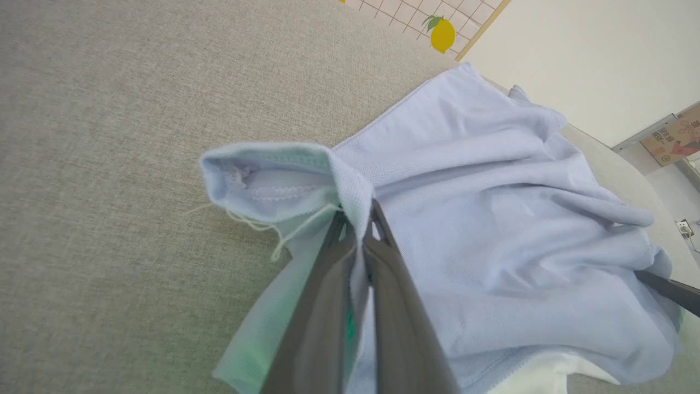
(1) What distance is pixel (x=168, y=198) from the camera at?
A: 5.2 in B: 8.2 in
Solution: A
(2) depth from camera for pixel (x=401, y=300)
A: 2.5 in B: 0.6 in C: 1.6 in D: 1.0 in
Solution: A
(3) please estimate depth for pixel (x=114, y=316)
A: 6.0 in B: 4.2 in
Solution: B
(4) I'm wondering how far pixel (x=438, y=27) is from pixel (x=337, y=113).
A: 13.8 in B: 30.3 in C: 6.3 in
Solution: B
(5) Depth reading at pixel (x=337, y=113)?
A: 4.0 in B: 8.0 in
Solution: B
